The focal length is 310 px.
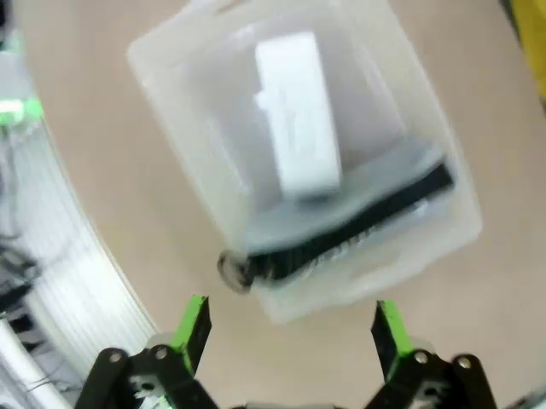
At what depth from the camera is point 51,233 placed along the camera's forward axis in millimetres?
1418

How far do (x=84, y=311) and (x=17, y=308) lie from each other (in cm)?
52.3

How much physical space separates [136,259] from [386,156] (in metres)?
0.308

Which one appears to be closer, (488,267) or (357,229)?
(357,229)

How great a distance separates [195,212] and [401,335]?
28.2 cm

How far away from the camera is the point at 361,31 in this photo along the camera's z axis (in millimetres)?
263

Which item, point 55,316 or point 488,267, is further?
point 55,316

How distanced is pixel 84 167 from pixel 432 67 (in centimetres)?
40.7

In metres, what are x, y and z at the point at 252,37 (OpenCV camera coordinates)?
(-0.016, -0.183, 0.287)

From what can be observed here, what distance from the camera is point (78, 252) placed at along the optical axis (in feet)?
4.661

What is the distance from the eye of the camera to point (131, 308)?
1.447 metres

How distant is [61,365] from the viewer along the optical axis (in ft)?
4.999

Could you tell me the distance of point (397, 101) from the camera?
0.901ft

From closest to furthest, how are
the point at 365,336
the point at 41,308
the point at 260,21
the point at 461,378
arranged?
the point at 461,378 < the point at 260,21 < the point at 365,336 < the point at 41,308

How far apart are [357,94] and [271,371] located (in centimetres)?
35.6

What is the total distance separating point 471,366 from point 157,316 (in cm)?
37.4

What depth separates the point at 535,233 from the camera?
10.65 inches

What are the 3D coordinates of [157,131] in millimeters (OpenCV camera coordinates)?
(-124, -92, 325)

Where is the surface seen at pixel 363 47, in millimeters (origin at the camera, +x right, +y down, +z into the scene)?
(93, -165, 267)

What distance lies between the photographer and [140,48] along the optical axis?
300mm

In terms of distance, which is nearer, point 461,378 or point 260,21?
point 461,378

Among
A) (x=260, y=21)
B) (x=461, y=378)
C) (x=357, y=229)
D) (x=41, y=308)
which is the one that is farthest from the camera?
(x=41, y=308)

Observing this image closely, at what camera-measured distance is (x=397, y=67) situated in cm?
26.6
